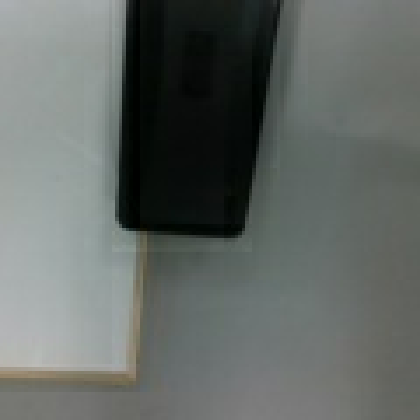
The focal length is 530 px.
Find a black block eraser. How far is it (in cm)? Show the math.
Position in the image: (197, 113)
Endpoints: (122, 112), (259, 119)
Apparent size = sqrt((259 - 122)^2 + (119 - 112)^2) = 137 px
True size: about 4.8 cm
Distance = focal length * true size / apparent size = 530 * 4.8 / 137 = 18.6 cm
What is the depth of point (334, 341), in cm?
27.7
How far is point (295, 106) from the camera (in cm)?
23.5
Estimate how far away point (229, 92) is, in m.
0.185
